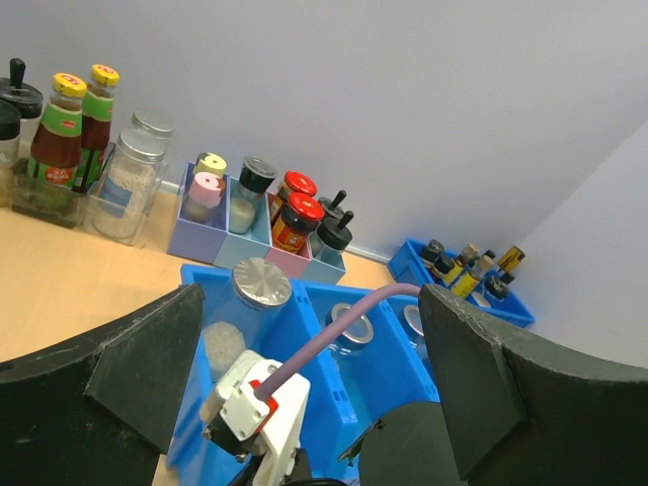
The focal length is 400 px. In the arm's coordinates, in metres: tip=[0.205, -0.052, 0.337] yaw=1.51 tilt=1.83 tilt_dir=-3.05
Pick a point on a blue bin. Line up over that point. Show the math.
Blue bin: pixel (204, 465)
Where the gripper would land: (235, 398)
Error right in the image: about 0.031 m, after correcting for the viewing angle (in raw pixels, the point is left of the landing spot)
Error up in the image: about 0.054 m, after correcting for the viewing angle (in raw pixels, the point is below the landing spot)
Image right, in the arm's axes = (cos(yaw), sin(yaw)) = (cos(1.51), sin(1.51)) = (0.061, 0.998)
Image up, in the arm's axes = (-sin(yaw), cos(yaw)) = (-0.998, 0.061)
Move = error right * image right + error up * image up = 0.031 * (0.061, 0.998) + 0.054 * (-0.998, 0.061) = (-0.052, 0.034) m
Goal = tip + move = (0.205, -0.052) + (-0.052, 0.034) = (0.153, -0.018) m
Distance to move = sqrt((-0.052)^2 + 0.034^2) = 0.062 m
Lined up to begin with (within 0.02 m)? 0.062 >= 0.02, so no
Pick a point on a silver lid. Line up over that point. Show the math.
Silver lid: pixel (261, 284)
Where the gripper would land: (235, 398)
Error right in the image: about 0.028 m
Error up in the image: about 0.211 m
Image right, in the arm's axes = (cos(yaw), sin(yaw)) = (cos(1.51), sin(1.51)) = (0.061, 0.998)
Image up, in the arm's axes = (-sin(yaw), cos(yaw)) = (-0.998, 0.061)
Move = error right * image right + error up * image up = 0.028 * (0.061, 0.998) + 0.211 * (-0.998, 0.061) = (-0.209, 0.041) m
Goal = tip + move = (0.205, -0.052) + (-0.209, 0.041) = (-0.004, -0.011) m
Distance to move = sqrt((-0.209)^2 + 0.041^2) = 0.213 m
Lined up to begin with (within 0.02 m)? 0.213 >= 0.02, so no
